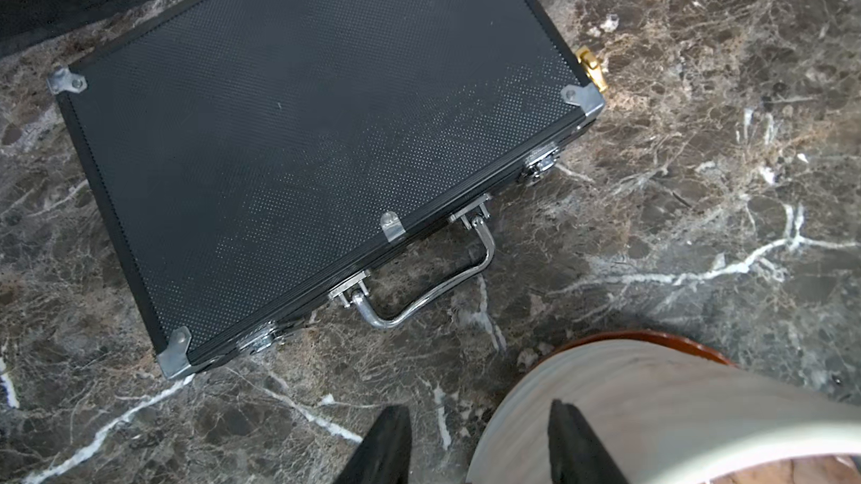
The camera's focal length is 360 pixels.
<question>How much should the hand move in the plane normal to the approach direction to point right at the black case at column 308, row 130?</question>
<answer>Left by 10.5 cm and up by 3.4 cm</answer>
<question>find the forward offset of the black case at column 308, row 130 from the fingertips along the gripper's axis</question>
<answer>About 15.8 cm</answer>
